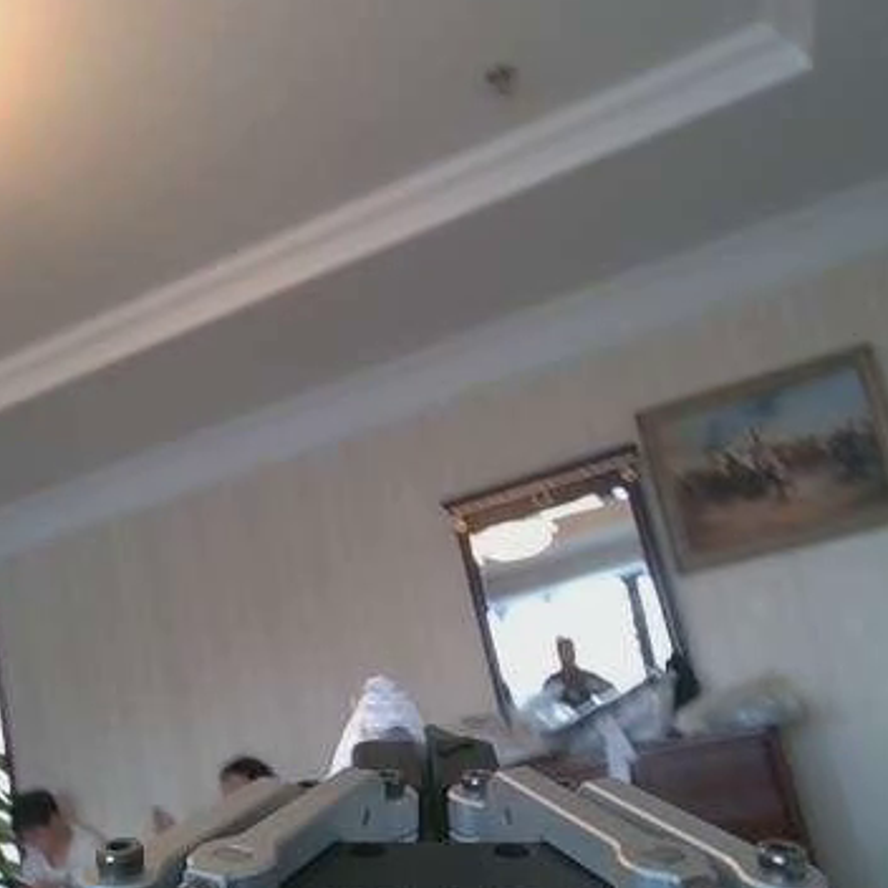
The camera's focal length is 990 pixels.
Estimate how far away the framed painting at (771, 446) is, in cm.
348.0
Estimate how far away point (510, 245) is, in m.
3.187
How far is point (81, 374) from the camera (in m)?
3.403
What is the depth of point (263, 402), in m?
4.097
